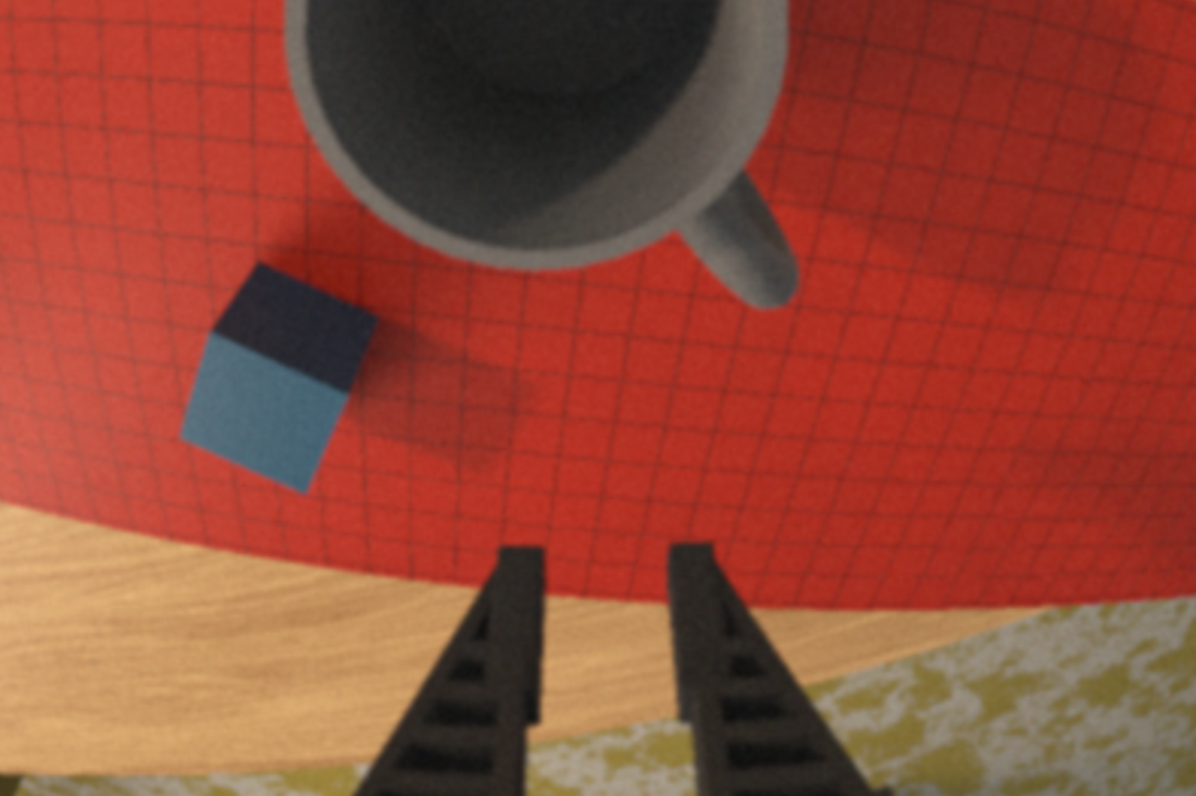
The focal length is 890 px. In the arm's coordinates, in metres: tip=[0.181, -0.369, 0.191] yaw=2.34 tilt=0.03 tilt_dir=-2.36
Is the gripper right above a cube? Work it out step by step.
Cube: at (277, 376)
Spot straight below the gripper: (601, 265)
Offset right in the picture ≈ -0.074 m
Offset up in the picture ≈ -0.009 m
Picture right, in the arm's axes = (cos(yaw), sin(yaw)) = (cos(2.34), sin(2.34)) = (-0.696, 0.718)
Picture up, in the arm's axes = (-sin(yaw), cos(yaw)) = (-0.718, -0.696)
Move = offset right × picture right + offset up × picture up = -0.074 × (-0.696, 0.718) + (-0.009) × (-0.718, -0.696) = (0.058, -0.047) m
New position = tip + move = (0.181, -0.369) + (0.058, -0.047) = (0.239, -0.416) m
Length of the move = √(0.058² + (-0.047)²) = 0.075 m
Lined up (within 0.02 m)? 0.075 ≥ 0.02, so no
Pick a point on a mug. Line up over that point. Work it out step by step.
Mug: at (546, 34)
Spot straight below the gripper: (601, 265)
Offset right in the picture ≈ -0.012 m
Offset up in the picture ≈ 0.059 m
Picture right, in the arm's axes = (cos(yaw), sin(yaw)) = (cos(2.34), sin(2.34)) = (-0.696, 0.718)
Picture up, in the arm's axes = (-sin(yaw), cos(yaw)) = (-0.718, -0.696)
Move = offset right × picture right + offset up × picture up = -0.012 × (-0.696, 0.718) + 0.059 × (-0.718, -0.696) = (-0.034, -0.050) m
New position = tip + move = (0.181, -0.369) + (-0.034, -0.050) = (0.147, -0.419) m
Length of the move = √((-0.034)² + (-0.050)²) = 0.060 m
Already lined up (within 0.02 m)? 0.060 ≥ 0.02, so no
